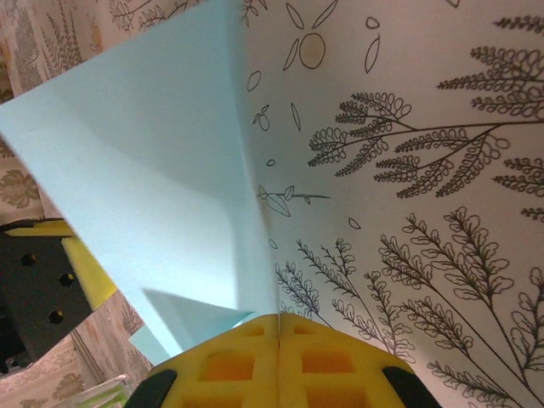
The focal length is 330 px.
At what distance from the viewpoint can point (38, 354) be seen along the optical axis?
0.476 feet

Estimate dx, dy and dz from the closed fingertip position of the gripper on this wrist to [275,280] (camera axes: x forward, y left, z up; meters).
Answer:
(0.032, 0.001, 0.007)

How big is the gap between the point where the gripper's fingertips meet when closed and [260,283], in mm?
29

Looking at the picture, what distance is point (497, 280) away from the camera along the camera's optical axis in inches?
2.73

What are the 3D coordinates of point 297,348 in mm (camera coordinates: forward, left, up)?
(71, -5, -31)

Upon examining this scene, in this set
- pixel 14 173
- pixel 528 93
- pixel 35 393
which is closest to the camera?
pixel 528 93

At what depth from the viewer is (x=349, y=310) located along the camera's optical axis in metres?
0.10

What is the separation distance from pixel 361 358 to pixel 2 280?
0.15 meters

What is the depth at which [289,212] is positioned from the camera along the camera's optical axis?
0.11m

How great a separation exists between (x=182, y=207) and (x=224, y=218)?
14 mm

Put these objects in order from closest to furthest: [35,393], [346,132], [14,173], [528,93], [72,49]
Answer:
[528,93], [346,132], [72,49], [14,173], [35,393]

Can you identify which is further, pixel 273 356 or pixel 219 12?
pixel 219 12

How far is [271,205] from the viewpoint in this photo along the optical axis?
11.7cm

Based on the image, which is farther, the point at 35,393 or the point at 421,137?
the point at 35,393

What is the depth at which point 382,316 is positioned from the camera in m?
0.09

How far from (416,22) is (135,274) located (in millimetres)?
103

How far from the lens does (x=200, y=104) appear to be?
0.10 m

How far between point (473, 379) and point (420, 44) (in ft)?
0.26

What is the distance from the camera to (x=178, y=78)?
9.8cm

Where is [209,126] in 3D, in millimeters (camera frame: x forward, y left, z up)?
(104, 20, 24)

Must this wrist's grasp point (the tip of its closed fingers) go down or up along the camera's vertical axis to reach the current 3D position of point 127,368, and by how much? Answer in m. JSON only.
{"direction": "down", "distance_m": 0.142}

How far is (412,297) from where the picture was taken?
0.279 feet

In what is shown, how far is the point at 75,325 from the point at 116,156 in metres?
0.10

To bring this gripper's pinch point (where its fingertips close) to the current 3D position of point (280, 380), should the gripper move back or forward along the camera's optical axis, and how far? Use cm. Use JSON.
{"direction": "back", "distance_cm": 3.4}

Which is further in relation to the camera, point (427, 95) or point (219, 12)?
point (219, 12)

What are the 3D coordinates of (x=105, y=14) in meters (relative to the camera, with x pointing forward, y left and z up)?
(0.185, 0.095, 0.106)

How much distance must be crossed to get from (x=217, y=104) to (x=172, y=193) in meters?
0.03
